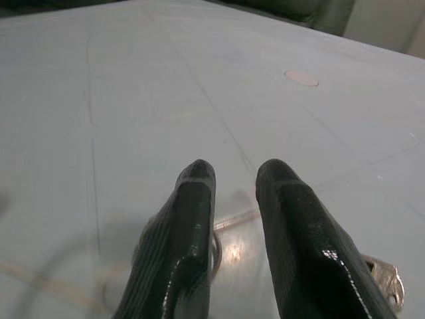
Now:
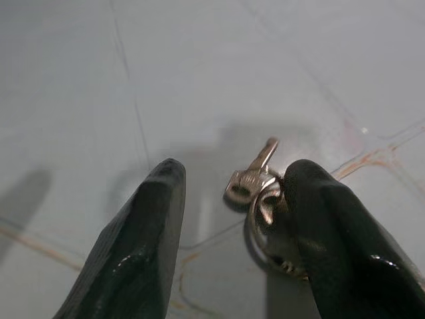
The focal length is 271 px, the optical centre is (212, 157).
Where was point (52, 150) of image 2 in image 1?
[17, 172]
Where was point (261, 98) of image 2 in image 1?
[195, 157]
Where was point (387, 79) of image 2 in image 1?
[282, 157]
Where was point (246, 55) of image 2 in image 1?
[188, 125]
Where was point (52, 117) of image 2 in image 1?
[20, 146]
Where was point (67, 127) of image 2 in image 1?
[33, 156]
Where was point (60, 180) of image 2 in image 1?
[21, 196]
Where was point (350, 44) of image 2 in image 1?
[263, 130]
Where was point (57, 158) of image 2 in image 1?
[21, 179]
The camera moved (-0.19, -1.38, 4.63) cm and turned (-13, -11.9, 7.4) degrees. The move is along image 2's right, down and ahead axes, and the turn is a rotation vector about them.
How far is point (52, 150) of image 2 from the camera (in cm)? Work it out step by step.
Same point in image 1: (17, 172)
Lens distortion: small
Corrected for the turn = (17, 172) rotated by (13, 11.9, -7.4) degrees = (91, 131)
Shift in x = 91 - 52 = 39 px
Pixels from centre = 91 - 212 = -121 px
Depth = (focal length · move right - pixels from centre · move ahead) / shift = (271 · (-0.19) - (-121) · 4.63) / 39 = (-51.49 - (-560.23)) / 39 = 508.74 / 39 = 13.0 cm
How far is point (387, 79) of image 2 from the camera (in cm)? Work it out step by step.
Same point in image 1: (282, 157)
Lens distortion: small
Corrected for the turn = (282, 157) rotated by (13, 11.9, -7.4) degrees = (345, 78)
Shift in x = 345 - 387 = -42 px
Pixels from centre = 345 - 212 = 133 px
Depth = (focal length · move right - pixels from centre · move ahead) / shift = (271 · (-0.19) - 133 · 4.63) / (-42) = (-51.49 - 615.79) / (-42) = -667.28 / (-42) = 15.9 cm
